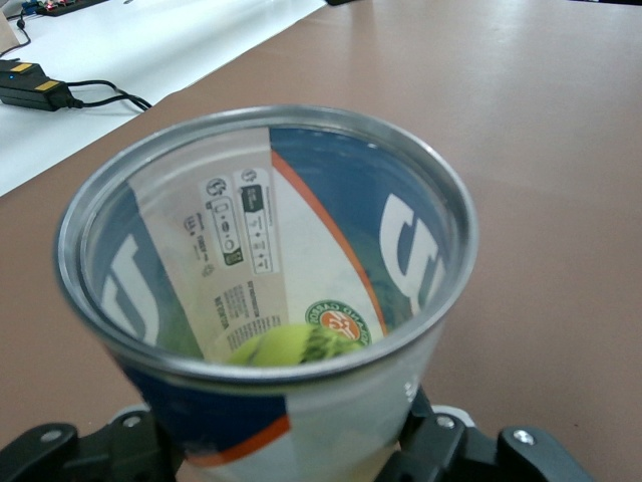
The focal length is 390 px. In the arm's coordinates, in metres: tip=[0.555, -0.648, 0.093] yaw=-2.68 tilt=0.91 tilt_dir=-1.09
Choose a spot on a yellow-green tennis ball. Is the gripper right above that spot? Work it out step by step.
Yellow-green tennis ball: at (286, 346)
Where the gripper would land: (312, 462)
Gap right in the image ≈ -0.007 m
Gap up in the image ≈ 0.024 m
Image right, in the arm's axes = (cos(yaw), sin(yaw)) = (cos(-2.68), sin(-2.68)) = (-0.895, -0.445)
Image up, in the arm's axes = (-sin(yaw), cos(yaw)) = (0.445, -0.895)
Move = gap right · image right + gap up · image up = -0.007 · (-0.895, -0.445) + 0.024 · (0.445, -0.895) = (0.017, -0.018) m
Target = tip + move = (0.555, -0.648) + (0.017, -0.018) = (0.572, -0.666) m
Length of the move = √(0.017² + (-0.018)²) = 0.025 m
Lined up (within 0.02 m)? 0.025 ≥ 0.02, so no
